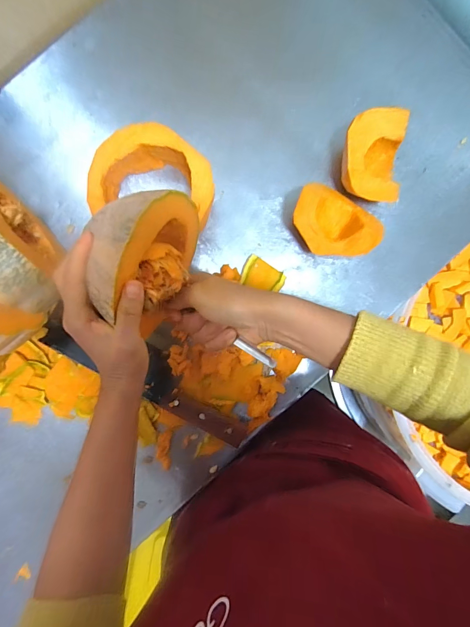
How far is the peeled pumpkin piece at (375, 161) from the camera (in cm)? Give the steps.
Edges: (380, 107), (367, 201)
Actual span ≈ 12.7 cm
Span in pixels = √((380 − 367)² + (201 − 107)²) = 95 px
Focal length ≈ 340 px
Distance from the camera = focal length × actual span ÷ span in pixels = 340 × 12.7 ÷ 95 = 45.5 cm
